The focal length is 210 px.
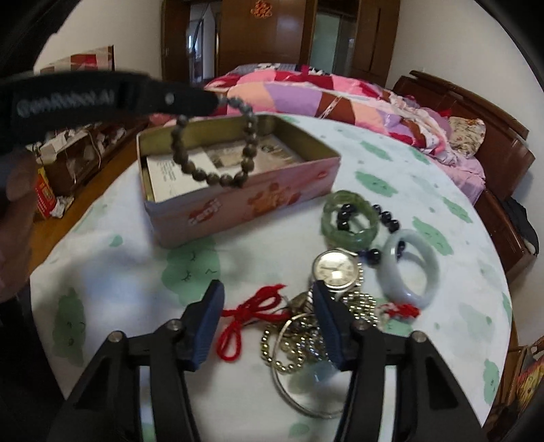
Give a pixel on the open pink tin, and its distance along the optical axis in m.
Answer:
[238,210], 0.170 m

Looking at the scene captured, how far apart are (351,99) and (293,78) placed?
32.2 cm

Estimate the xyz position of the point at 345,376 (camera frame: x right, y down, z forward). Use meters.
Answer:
(0.051, 0.092, 0.102)

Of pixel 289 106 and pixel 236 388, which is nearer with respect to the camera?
pixel 236 388

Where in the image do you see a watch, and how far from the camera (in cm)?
[335,269], 14.0 cm

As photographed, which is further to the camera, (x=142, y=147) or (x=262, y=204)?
(x=142, y=147)

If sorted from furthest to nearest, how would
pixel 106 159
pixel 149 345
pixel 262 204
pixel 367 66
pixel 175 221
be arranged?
1. pixel 367 66
2. pixel 106 159
3. pixel 262 204
4. pixel 175 221
5. pixel 149 345

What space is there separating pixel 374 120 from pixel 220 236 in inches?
38.50

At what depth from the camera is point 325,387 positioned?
0.097 meters

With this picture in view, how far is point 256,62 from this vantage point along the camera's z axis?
2304 mm

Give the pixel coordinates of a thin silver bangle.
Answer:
[299, 401]

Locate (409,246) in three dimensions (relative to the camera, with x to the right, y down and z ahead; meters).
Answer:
(0.150, 0.015, 0.179)

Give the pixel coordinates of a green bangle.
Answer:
(350, 217)

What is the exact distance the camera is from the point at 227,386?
0.095m

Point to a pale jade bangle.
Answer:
[411,269]

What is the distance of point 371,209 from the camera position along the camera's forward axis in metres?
0.175

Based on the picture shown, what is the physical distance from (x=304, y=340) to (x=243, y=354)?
0.038m

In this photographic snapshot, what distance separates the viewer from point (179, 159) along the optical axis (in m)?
0.108

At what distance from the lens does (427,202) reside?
236mm

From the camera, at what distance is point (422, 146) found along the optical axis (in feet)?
2.600

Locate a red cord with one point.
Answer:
[252, 306]

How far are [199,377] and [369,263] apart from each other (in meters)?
0.159

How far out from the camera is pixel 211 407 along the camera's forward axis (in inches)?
3.32
